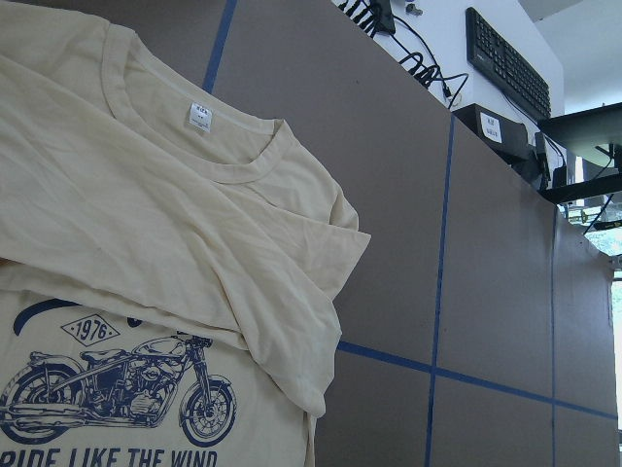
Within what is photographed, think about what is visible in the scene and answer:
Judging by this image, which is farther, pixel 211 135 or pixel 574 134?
pixel 574 134

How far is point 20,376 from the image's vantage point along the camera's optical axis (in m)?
0.288

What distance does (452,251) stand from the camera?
670mm

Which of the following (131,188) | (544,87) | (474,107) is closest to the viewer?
(131,188)

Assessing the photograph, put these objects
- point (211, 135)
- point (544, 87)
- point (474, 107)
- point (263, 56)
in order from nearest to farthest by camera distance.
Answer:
point (211, 135) < point (263, 56) < point (474, 107) < point (544, 87)

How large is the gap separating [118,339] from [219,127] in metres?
0.204

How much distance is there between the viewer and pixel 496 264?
76.0cm

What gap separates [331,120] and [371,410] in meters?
0.333

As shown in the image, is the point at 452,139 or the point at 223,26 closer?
the point at 223,26

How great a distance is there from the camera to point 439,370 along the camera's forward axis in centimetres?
60.4

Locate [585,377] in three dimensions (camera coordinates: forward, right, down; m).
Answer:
(0.973, 0.592, 0.306)

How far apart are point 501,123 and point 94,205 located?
2.790ft

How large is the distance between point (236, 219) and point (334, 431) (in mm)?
240

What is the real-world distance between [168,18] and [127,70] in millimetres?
69

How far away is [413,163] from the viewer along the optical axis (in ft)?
2.073

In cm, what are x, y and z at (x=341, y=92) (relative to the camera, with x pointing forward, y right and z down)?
(54.6, 3.6, -17.3)

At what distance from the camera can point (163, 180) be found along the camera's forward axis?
37.2 centimetres

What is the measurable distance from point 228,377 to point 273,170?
20.1 centimetres

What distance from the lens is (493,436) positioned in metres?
0.677

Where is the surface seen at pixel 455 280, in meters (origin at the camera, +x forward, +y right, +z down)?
(0.663, 0.211, 0.065)

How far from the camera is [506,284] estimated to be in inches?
30.62

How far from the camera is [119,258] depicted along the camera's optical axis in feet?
1.110
